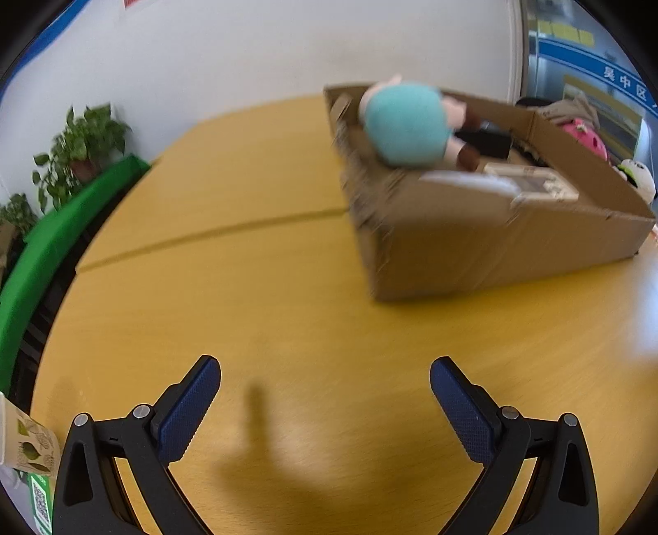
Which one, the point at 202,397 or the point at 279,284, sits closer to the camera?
the point at 202,397

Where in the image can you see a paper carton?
(25,440)

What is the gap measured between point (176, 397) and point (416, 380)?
0.12 meters

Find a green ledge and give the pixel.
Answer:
(62, 231)

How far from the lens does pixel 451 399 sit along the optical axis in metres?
0.08

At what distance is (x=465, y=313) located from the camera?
5.69 inches

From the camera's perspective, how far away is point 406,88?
0.17 metres

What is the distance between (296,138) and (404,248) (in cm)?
35.2

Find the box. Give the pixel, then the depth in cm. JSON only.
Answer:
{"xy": [494, 239], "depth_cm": 11.0}

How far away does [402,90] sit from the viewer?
0.576ft

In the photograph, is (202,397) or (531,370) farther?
(531,370)

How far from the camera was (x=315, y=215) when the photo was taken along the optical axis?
8.83 inches

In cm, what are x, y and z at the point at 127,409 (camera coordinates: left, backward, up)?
(13.9, -12.0, -8.8)

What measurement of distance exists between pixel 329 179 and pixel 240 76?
771mm

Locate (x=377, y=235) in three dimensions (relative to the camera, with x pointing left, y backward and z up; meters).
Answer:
(-0.023, -0.109, 0.021)

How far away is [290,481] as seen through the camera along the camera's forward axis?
0.314 ft

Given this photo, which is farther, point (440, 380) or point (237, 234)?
point (237, 234)

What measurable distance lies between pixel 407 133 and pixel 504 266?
14.5 cm

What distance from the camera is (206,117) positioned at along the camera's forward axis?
72.9cm

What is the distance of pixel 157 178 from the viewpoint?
37.8cm
